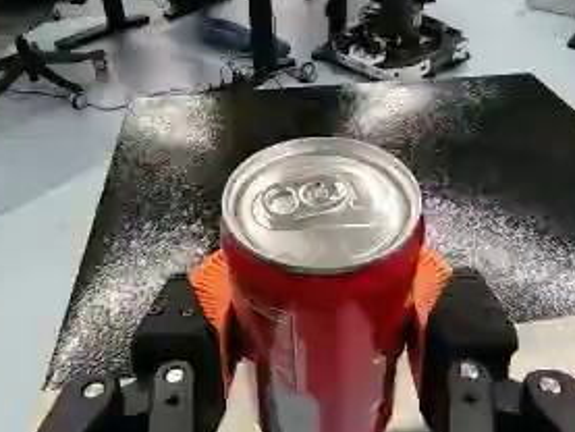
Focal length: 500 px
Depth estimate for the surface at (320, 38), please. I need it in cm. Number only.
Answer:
278.7
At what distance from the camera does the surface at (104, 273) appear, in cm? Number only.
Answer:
33.9
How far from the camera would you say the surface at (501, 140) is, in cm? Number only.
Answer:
45.7
